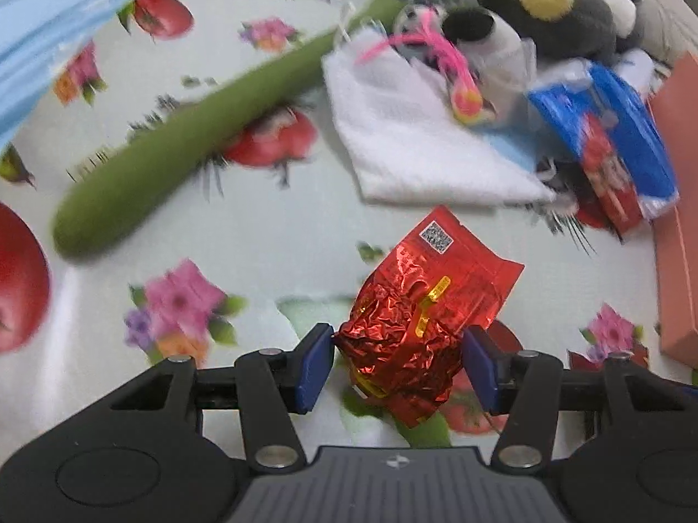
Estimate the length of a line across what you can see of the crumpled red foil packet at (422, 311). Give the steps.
Actual size ≈ 8.2 cm
Edge pixels: (367, 401), (472, 233)
Size in pixels = sqrt((472 - 367)^2 + (401 - 233)^2) = 198 px
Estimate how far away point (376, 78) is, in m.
0.263
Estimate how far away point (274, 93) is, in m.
0.250
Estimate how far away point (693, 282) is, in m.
0.241
